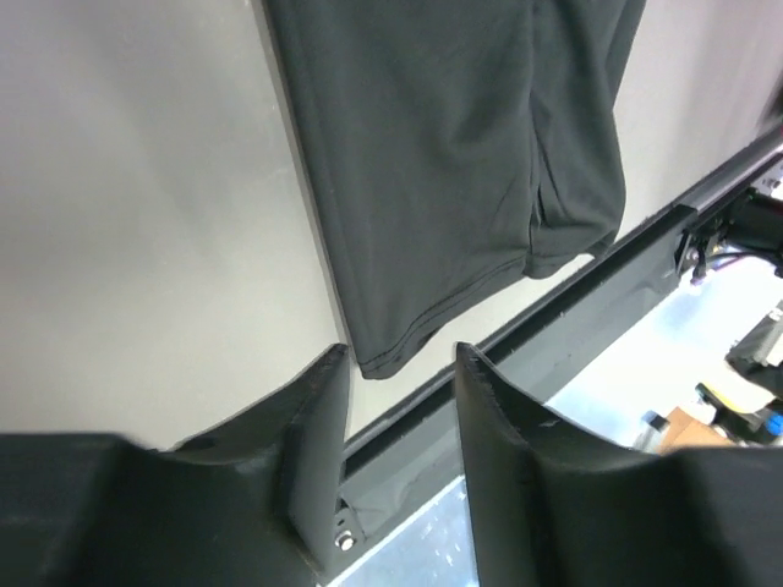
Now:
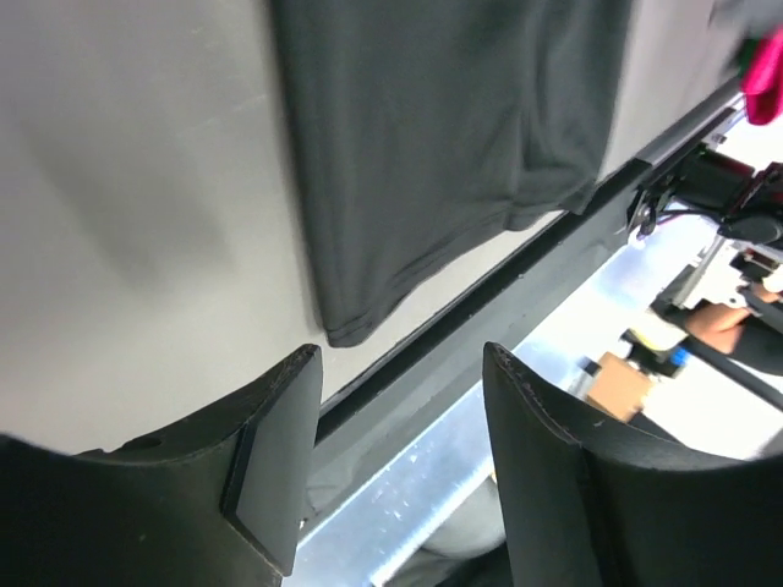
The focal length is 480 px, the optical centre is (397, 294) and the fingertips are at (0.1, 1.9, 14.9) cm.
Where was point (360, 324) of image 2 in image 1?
[387, 359]
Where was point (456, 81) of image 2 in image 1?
[464, 155]
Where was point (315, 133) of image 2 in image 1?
[333, 205]
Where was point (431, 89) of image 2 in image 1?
[442, 161]
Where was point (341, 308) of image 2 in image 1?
[369, 344]
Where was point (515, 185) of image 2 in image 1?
[531, 237]
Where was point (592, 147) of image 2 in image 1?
[609, 206]
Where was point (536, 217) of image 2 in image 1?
[558, 266]
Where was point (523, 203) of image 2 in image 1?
[542, 254]
